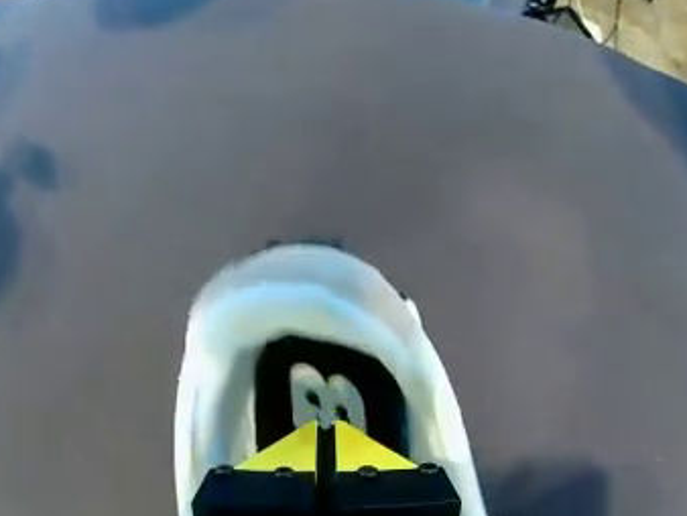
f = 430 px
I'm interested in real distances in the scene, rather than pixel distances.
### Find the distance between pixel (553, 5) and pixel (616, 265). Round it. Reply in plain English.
Just about 107 cm.

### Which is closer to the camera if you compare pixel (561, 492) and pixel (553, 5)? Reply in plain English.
I'd say pixel (561, 492).

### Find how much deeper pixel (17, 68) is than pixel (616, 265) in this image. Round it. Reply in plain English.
5 cm farther.

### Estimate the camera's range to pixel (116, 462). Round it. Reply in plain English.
Around 18 cm.

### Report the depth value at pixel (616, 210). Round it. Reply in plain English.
Approximately 22 cm.

